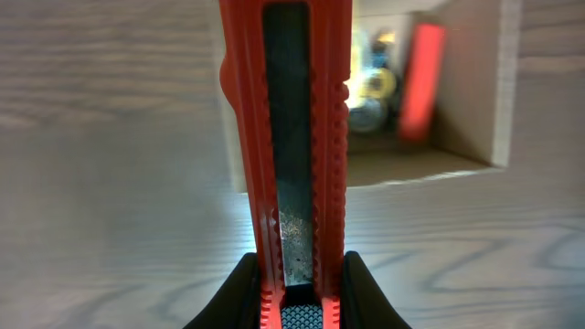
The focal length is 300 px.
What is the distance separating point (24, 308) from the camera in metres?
0.323

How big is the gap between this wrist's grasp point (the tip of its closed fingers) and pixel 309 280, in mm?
11

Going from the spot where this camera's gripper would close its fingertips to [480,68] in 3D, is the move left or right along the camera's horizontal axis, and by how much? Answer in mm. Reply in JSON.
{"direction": "right", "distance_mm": 144}

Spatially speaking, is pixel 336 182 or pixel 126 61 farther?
pixel 126 61

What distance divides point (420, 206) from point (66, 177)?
36.9cm

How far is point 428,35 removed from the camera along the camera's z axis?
260 millimetres

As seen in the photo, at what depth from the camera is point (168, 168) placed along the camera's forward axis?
30.0 centimetres

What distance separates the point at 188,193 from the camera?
306 mm

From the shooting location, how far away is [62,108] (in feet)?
0.925

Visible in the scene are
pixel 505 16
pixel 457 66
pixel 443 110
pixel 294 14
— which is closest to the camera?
pixel 294 14

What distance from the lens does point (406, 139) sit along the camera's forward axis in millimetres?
287

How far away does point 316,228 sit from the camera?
0.078 m

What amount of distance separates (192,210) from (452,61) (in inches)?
11.26

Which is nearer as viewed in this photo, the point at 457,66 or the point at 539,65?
the point at 457,66

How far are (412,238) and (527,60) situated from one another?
0.217 m

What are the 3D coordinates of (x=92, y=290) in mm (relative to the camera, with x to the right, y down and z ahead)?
(-222, 138, 323)

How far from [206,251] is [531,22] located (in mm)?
404

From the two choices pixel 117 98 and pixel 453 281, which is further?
pixel 453 281

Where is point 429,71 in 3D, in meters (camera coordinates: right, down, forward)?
(0.120, -0.083, 0.264)

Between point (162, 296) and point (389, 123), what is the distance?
31.0cm

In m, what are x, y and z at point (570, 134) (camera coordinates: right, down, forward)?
(0.297, -0.032, 0.315)

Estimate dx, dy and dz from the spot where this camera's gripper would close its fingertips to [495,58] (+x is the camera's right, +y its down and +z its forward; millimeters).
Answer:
(145, -110, 115)

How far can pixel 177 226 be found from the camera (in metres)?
0.313

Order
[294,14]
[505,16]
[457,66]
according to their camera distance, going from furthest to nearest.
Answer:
[457,66] → [505,16] → [294,14]

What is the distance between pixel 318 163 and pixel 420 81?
237mm

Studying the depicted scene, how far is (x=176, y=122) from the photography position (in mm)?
291

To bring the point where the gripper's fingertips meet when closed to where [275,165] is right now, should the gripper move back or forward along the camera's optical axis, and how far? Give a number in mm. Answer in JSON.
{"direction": "back", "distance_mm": 23}
